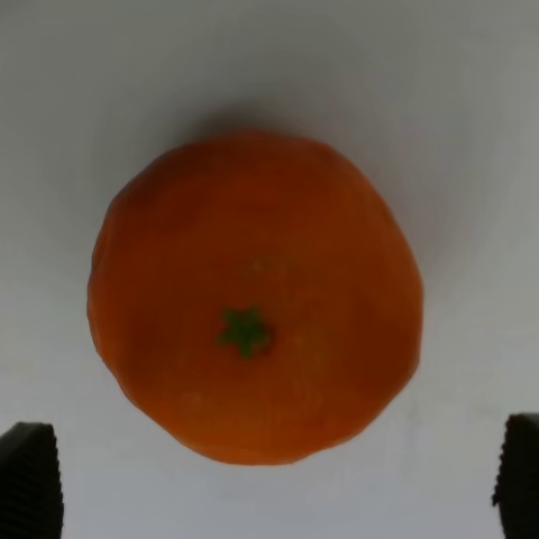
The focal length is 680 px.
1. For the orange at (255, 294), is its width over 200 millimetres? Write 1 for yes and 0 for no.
0
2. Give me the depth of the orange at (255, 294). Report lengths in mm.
128 millimetres
